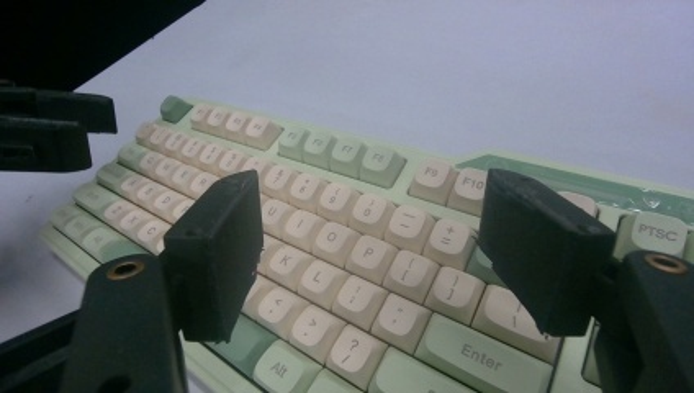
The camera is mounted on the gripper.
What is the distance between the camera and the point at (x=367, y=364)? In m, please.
0.123 m.
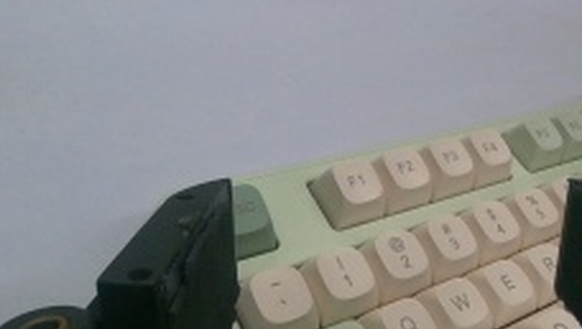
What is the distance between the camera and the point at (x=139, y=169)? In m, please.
0.206 m.
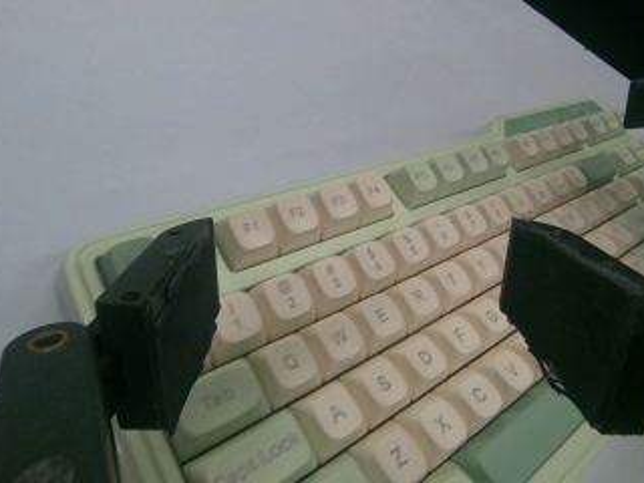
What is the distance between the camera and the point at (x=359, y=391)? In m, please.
0.132 m.
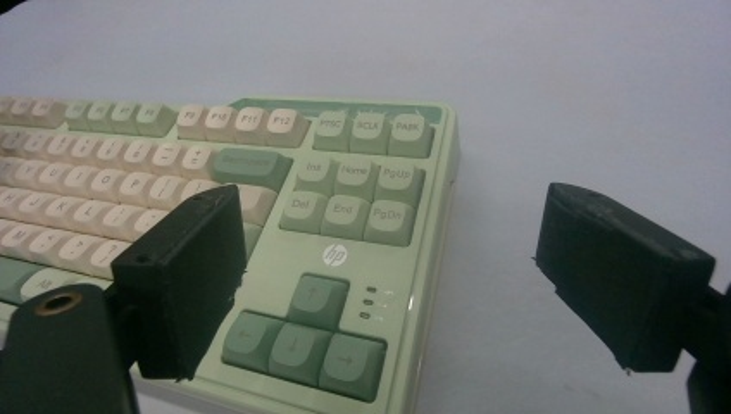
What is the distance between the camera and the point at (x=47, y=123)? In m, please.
0.234 m.
